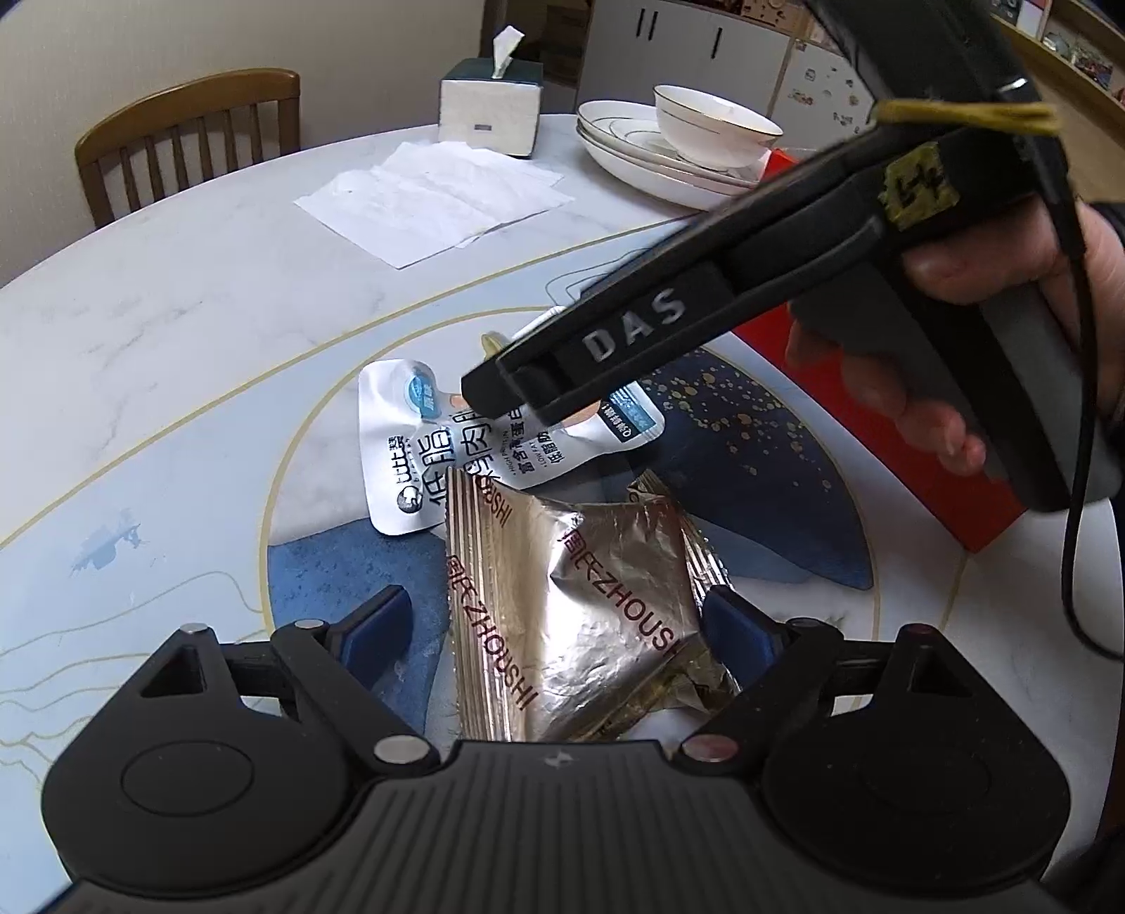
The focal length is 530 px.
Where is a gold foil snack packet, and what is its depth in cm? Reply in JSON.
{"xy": [584, 598], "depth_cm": 12.0}
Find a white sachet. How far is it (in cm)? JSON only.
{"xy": [415, 472], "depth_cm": 18.2}
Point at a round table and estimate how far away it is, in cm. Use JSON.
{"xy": [176, 317], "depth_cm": 22.9}
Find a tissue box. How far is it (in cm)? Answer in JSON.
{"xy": [493, 106], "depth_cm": 36.8}
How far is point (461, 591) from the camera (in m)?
0.124
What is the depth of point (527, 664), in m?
0.113
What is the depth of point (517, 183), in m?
0.365
